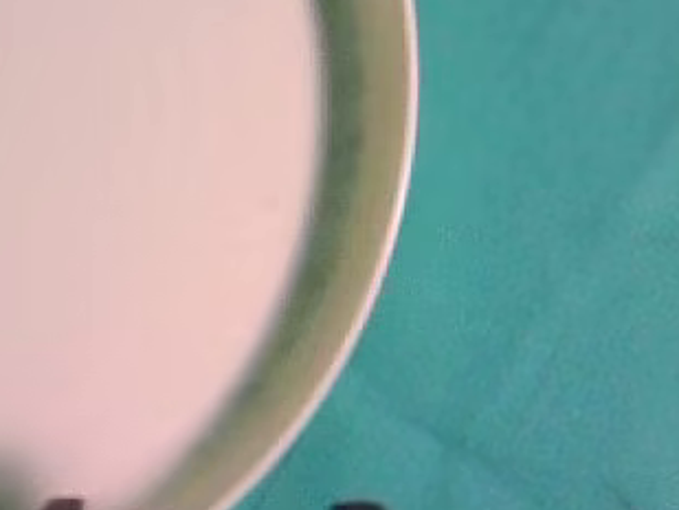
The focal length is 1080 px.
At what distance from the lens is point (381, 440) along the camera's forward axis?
21.7 centimetres

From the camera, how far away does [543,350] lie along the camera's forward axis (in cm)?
21.8

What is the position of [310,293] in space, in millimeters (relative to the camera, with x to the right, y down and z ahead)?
(-5, 7, 204)

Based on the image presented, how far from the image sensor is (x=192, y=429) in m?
0.20

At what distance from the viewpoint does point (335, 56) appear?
0.21m

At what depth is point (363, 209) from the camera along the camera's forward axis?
205 mm

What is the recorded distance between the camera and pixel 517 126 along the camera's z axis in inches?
8.80

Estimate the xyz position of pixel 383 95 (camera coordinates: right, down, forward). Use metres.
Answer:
(0.008, -0.030, 0.207)

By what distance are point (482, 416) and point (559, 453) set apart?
16 millimetres

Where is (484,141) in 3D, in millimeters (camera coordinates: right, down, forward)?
(29, -23, 223)

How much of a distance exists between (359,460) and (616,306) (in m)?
0.06

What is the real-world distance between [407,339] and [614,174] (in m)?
0.05

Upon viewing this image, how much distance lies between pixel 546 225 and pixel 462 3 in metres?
0.05

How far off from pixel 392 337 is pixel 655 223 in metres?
0.06

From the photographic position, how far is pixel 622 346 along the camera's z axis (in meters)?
0.22

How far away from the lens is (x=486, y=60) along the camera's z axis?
22.5 cm

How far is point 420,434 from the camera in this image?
0.710ft

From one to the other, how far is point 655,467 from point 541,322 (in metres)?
0.03
